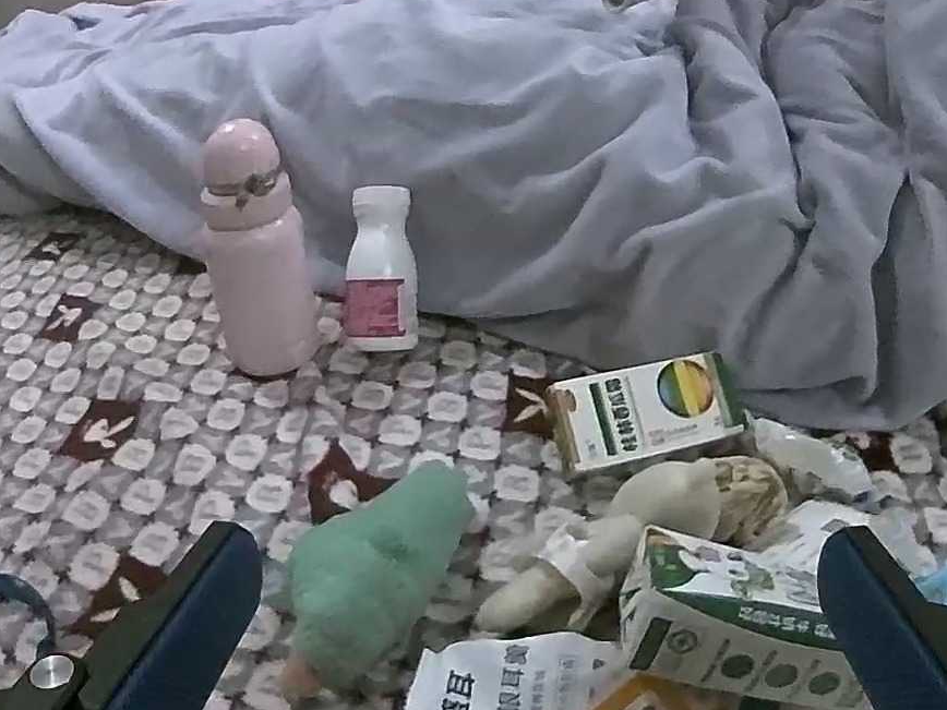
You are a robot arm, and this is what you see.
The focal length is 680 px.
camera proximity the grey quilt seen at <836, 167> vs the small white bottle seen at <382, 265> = The grey quilt.
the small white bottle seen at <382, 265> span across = 5 cm.
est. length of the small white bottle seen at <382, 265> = 11 cm.
